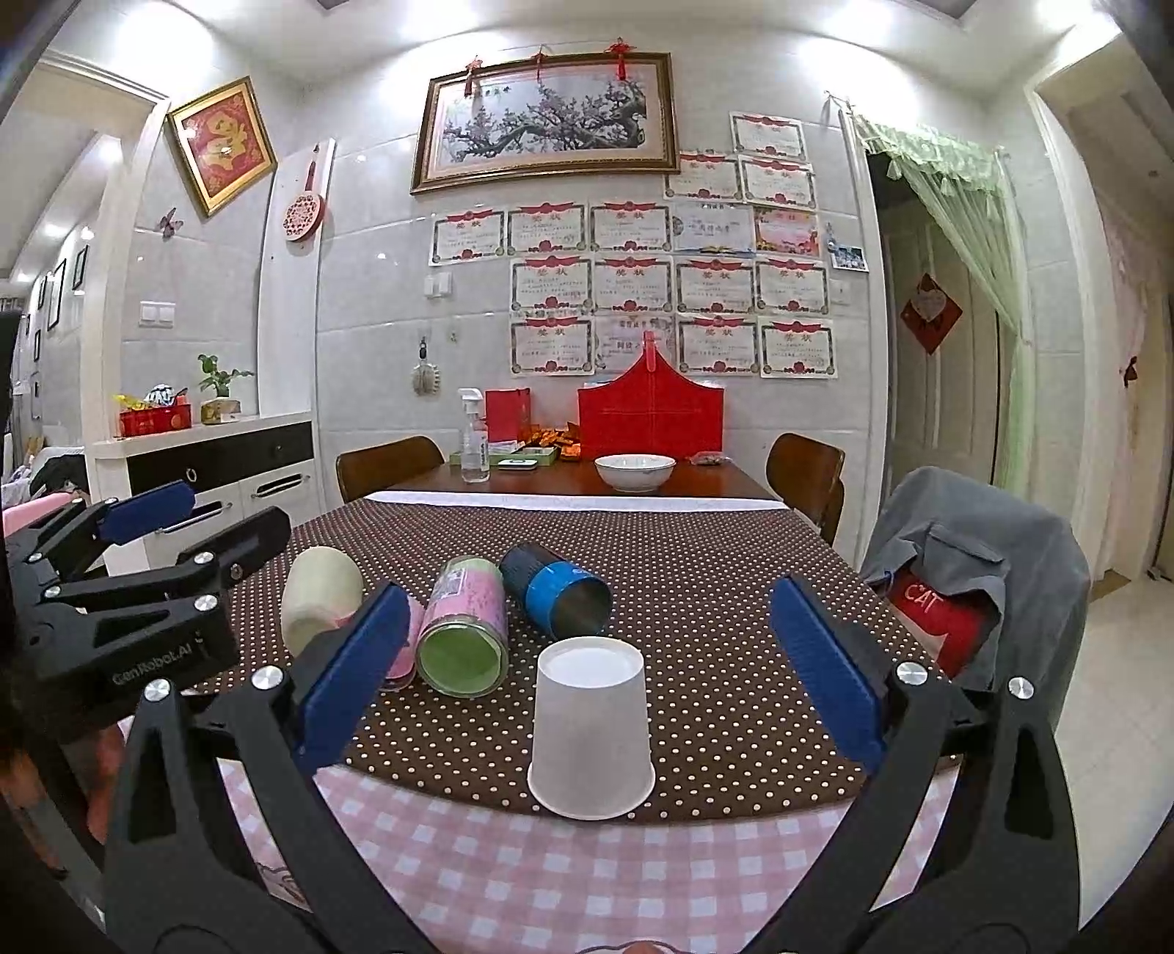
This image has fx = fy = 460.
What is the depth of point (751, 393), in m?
1.42
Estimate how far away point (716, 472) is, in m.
1.10
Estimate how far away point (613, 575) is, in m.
0.52
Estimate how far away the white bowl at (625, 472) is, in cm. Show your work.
Actual size ≈ 14.6 cm
Opposite edges: (599, 474), (671, 474)
Size in the image = 671 − 599 = 72 px
Distance = focal length × actual size / size in the image = 460 × 14.6 / 72 = 93.3 cm
